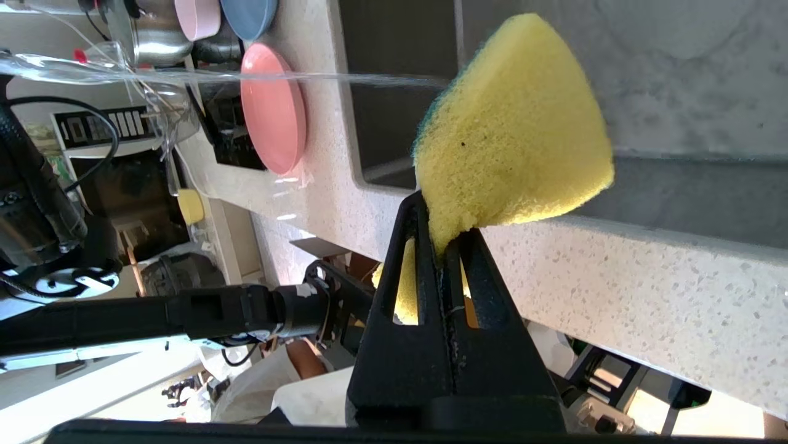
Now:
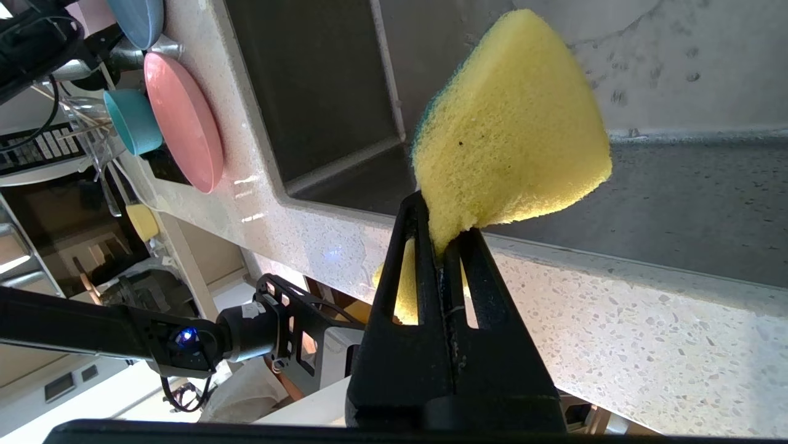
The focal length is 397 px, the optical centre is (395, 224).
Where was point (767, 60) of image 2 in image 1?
out of view
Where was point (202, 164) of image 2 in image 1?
[282, 149]
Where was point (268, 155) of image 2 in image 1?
[353, 142]
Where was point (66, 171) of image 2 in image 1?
[136, 149]
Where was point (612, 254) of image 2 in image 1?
[694, 232]
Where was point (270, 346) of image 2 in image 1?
[317, 326]
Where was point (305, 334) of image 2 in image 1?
[353, 316]
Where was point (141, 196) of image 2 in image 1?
[195, 181]
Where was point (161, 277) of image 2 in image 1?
[199, 261]
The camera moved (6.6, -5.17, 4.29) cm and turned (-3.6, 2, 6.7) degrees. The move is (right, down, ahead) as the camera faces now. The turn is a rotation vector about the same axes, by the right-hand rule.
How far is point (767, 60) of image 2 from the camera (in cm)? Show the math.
Same point in image 1: out of view, so can't triangulate
Estimated depth ~ 29.1 cm
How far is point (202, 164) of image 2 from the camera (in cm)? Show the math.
Same point in image 1: (282, 149)
Lens distortion: small
Without the rotation = (282, 149) rotated by (3.6, -2, -6.7) degrees = (256, 137)
Disparity in x = 256 - 202 = 54 px
Pixels from centre = 256 - 395 = -139 px
Depth = (focal length * move right - pixels from centre * move ahead) / disparity = (397 * 6.6 - (-139) * 4.29) / 54 = (2620.2 - (-596.31)) / 54 = 3216.51 / 54 = 59.6 cm
